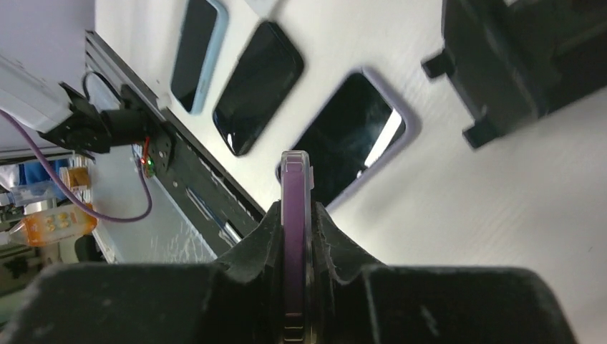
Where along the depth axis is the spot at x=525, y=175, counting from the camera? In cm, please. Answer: Its depth is about 19.9 cm.
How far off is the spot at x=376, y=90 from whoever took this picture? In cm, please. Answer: Maybe 24.5 cm.
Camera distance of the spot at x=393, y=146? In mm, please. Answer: Approximately 247 mm.
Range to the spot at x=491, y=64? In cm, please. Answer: That's 13.0 cm.
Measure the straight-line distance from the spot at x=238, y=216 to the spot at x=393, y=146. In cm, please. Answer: My estimate is 24.8 cm.
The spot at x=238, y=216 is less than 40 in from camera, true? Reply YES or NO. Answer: YES
